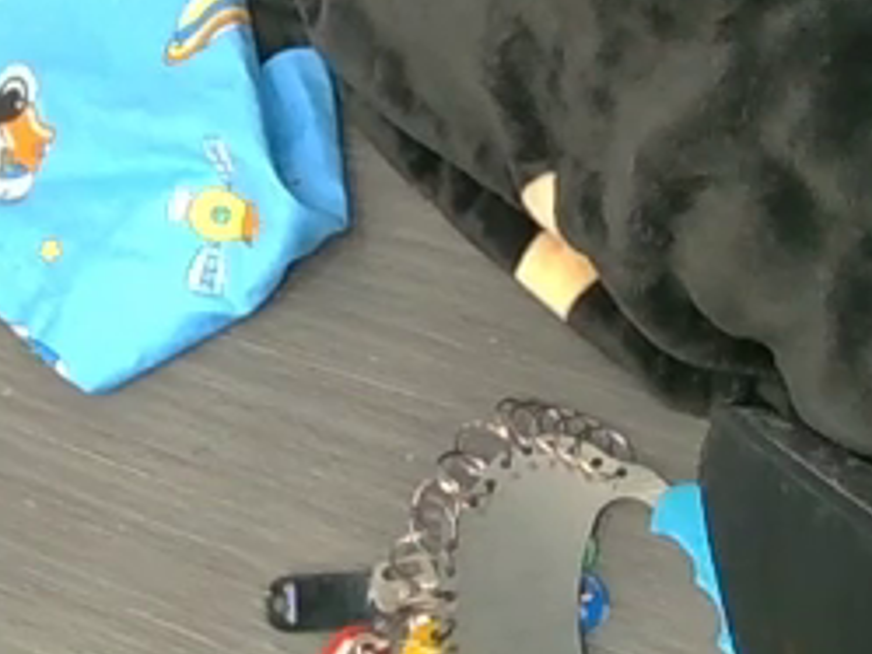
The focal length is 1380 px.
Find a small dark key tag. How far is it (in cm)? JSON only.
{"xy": [316, 603], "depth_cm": 52.7}
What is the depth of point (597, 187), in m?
0.432
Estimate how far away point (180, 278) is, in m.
0.582
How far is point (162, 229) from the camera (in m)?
0.590
